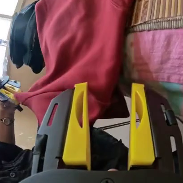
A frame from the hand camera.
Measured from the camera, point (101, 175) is 4.9 cm away.
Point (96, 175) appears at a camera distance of 5.0 cm.
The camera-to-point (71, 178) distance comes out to 4.9 cm.
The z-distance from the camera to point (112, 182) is 4.6 cm.
